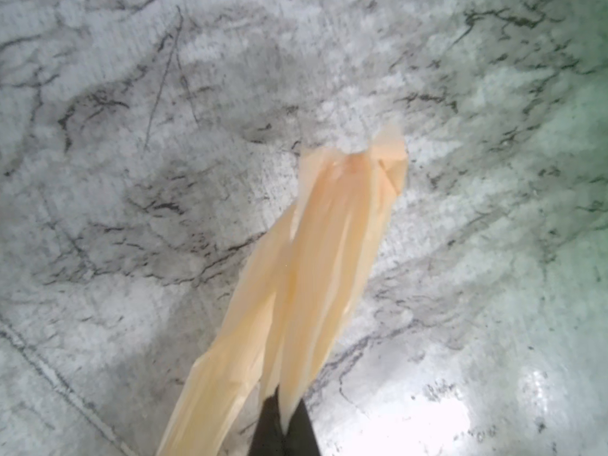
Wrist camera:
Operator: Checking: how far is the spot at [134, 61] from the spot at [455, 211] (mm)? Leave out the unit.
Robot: 121
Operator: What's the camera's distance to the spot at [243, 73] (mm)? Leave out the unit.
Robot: 119
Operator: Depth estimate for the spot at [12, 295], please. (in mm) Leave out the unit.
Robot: 118
